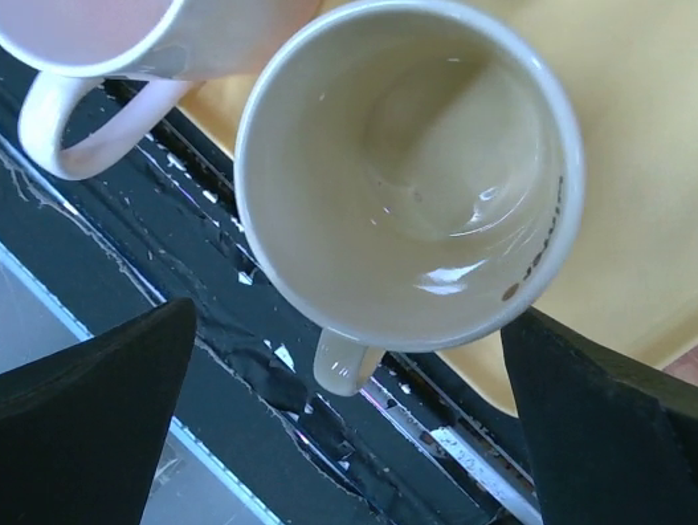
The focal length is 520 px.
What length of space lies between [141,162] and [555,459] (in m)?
0.223

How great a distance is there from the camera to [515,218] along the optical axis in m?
0.186

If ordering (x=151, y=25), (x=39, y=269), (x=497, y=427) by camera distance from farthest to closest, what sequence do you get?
(x=39, y=269), (x=497, y=427), (x=151, y=25)

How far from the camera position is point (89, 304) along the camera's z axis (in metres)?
0.286

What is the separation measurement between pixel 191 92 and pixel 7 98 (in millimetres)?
115

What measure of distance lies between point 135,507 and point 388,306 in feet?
0.246

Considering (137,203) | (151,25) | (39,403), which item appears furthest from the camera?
(137,203)

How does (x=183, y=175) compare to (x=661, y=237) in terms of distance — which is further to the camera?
(x=183, y=175)

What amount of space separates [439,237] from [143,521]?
26.4 cm

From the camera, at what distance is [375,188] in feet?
0.658

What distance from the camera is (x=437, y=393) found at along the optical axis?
9.40 inches

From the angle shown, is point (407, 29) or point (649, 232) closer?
point (407, 29)

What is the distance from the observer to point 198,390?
0.279 m

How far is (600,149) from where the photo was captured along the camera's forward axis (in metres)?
0.182

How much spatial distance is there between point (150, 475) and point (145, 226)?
0.532 ft

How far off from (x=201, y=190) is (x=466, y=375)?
0.483ft

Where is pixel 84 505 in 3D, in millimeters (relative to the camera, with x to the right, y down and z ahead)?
(-48, 44, 97)

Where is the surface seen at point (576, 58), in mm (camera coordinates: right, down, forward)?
(81, -72, 176)

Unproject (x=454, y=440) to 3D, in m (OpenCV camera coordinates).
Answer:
(0.050, 0.084, 0.242)

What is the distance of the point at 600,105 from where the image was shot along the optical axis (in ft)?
0.583

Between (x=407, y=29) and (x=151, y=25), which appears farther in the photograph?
(x=151, y=25)

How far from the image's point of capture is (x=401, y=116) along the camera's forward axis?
0.641ft

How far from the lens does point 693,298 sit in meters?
0.186
